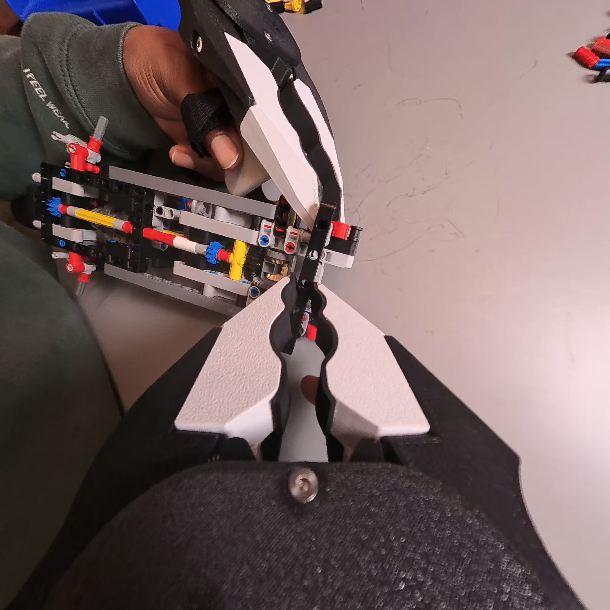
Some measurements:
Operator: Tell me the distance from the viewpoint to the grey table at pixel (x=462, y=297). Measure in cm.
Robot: 16 centimeters.
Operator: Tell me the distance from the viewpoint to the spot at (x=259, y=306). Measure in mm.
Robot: 107 millimeters.
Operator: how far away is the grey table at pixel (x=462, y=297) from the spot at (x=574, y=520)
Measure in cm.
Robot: 12 centimeters.
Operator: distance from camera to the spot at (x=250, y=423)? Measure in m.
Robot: 0.07 meters.
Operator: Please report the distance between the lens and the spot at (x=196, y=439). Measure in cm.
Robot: 6 centimeters.
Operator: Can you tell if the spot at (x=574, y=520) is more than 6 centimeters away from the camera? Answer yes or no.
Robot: Yes.
